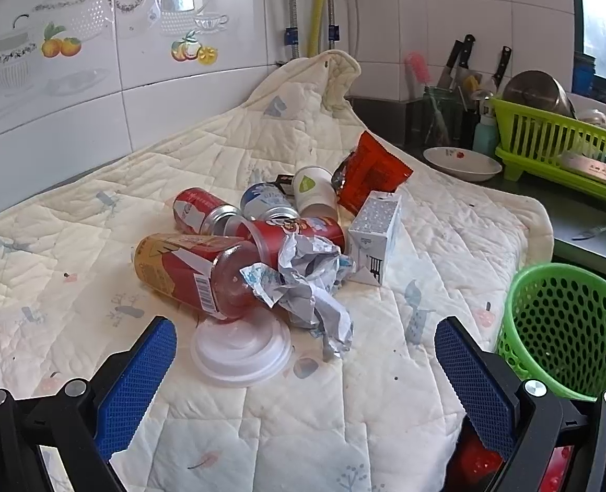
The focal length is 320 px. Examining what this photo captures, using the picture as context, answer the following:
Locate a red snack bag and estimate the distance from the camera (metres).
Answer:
(368,170), 0.397 metres

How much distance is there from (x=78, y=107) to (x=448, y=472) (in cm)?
60.3

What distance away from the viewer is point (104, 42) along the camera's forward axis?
13.60 inches

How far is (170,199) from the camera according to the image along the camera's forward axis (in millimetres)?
489

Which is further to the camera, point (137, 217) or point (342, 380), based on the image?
point (137, 217)

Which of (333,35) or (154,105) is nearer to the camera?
(154,105)

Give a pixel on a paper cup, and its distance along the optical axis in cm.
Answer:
(314,191), 41.8 cm

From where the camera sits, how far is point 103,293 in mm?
339

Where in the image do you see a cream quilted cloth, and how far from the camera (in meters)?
[250, 439], 0.206 meters

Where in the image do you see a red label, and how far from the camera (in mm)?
[194,275], 261 mm

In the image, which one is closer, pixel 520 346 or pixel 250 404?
pixel 250 404

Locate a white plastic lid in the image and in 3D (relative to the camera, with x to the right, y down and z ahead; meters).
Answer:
(240,353), at (-0.052, 0.090, 0.256)

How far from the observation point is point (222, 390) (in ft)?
0.792

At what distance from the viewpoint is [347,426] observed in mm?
213

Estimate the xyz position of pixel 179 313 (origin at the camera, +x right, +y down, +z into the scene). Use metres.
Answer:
(-0.129, 0.072, 0.318)

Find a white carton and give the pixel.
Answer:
[373, 235]

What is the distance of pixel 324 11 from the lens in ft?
2.057

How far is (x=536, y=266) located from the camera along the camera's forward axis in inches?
15.78

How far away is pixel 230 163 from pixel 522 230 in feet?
1.663

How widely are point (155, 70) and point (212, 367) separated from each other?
462mm

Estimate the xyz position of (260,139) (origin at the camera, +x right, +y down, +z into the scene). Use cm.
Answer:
(-7.8, -19.2, 56.0)

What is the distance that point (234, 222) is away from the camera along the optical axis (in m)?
0.320

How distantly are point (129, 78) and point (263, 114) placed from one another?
0.848 ft
